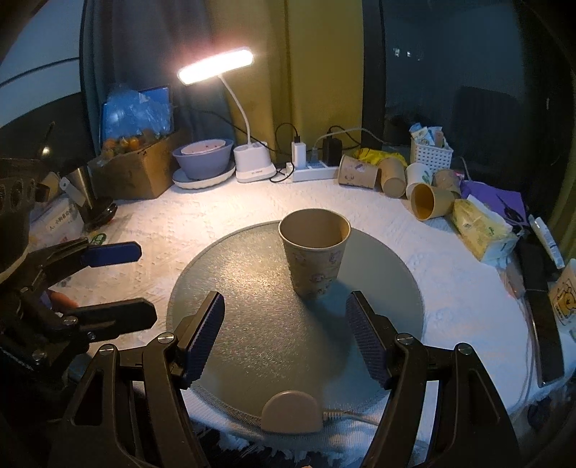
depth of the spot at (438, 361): 61 mm
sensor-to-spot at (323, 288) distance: 234 mm
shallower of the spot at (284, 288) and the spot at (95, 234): The spot at (284, 288)
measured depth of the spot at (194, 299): 250 mm
